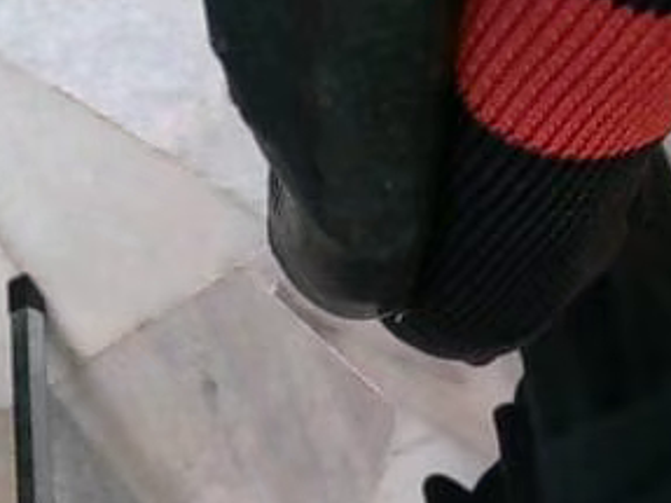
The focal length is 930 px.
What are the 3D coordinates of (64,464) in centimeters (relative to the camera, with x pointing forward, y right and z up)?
(88.0, -25.5, -20.0)

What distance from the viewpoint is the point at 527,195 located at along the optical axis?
0.064 meters

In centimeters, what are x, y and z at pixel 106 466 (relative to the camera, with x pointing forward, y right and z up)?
(87.5, -21.4, -20.2)

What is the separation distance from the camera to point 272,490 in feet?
2.835

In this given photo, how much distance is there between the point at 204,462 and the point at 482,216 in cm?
82.8

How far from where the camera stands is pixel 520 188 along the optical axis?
64mm

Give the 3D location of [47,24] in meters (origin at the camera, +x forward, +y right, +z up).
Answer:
(0.730, -0.212, 0.166)

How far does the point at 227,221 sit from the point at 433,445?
0.271 meters

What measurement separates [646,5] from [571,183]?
0.012 metres

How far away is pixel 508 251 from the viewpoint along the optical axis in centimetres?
7.0

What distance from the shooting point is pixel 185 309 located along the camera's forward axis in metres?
0.806

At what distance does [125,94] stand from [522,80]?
0.714 metres

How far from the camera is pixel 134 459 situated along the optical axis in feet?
2.848

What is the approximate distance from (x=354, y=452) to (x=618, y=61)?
80.6 centimetres

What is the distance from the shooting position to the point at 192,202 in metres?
0.768

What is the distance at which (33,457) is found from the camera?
2.306ft

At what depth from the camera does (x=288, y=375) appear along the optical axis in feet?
2.686

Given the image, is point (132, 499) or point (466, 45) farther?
point (132, 499)

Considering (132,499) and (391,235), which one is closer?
(391,235)
